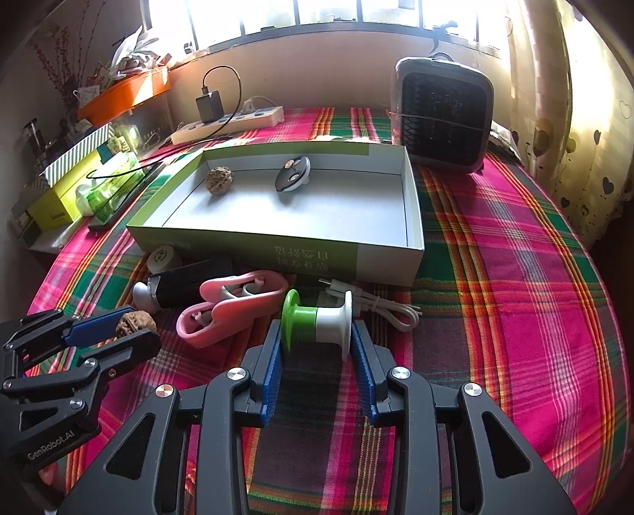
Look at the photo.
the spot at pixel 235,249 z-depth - 0.156m
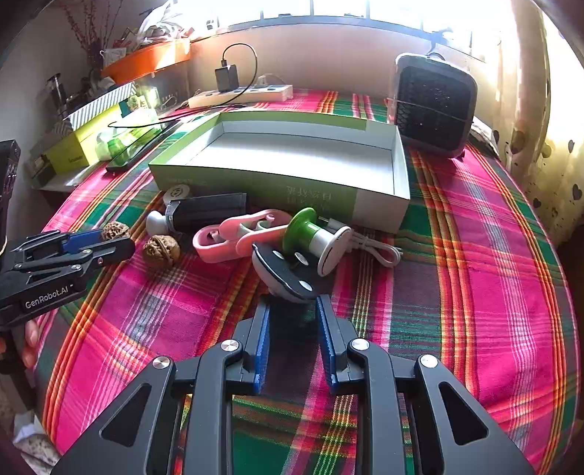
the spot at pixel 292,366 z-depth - 0.107m
